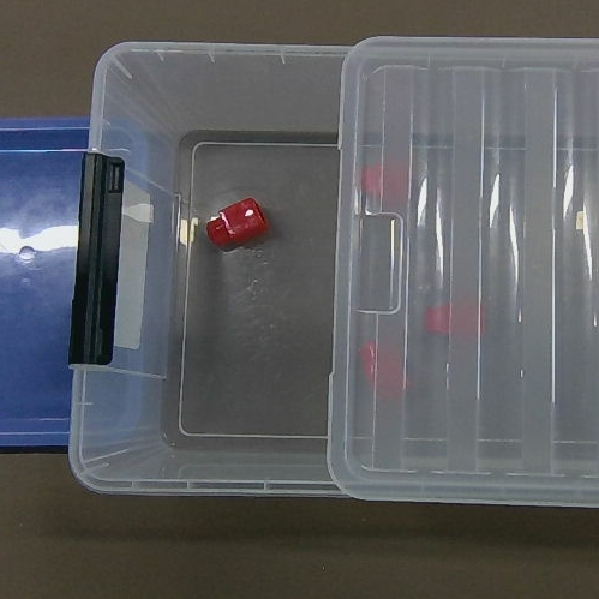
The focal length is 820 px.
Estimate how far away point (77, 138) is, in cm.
84.7
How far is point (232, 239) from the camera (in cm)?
83.6
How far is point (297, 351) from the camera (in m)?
0.849
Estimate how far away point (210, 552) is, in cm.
83.3
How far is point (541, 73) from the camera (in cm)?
70.3
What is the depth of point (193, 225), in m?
0.864
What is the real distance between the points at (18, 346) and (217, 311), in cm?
20.6
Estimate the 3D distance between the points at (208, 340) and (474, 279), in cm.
31.6
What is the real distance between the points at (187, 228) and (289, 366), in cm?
18.2
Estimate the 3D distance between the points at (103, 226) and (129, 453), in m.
0.249
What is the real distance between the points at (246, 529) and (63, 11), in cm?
58.5
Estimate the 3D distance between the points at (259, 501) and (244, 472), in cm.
3.3
